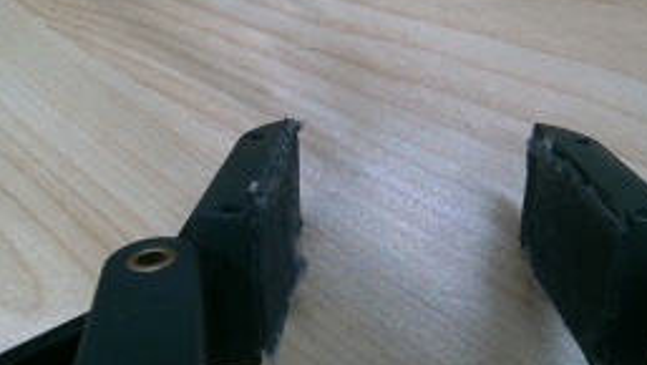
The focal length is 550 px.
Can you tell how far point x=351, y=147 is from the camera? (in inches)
4.6 inches.

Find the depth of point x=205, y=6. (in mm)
139 millimetres.

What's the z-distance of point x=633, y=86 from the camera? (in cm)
12.0 centimetres.

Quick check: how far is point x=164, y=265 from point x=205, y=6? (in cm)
9.0 centimetres.

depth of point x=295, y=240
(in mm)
106 millimetres.

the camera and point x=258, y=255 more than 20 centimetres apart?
No.

